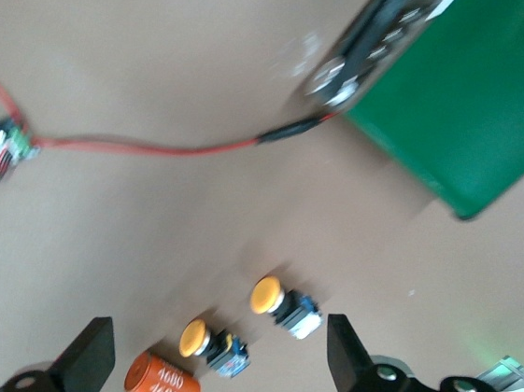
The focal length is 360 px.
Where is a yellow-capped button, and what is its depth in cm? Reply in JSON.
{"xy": [268, 292], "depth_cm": 37.4}
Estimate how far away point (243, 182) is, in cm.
34.2
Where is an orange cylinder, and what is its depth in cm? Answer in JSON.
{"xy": [154, 381], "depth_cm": 40.2}
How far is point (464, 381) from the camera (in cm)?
9.8
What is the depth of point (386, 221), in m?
0.375
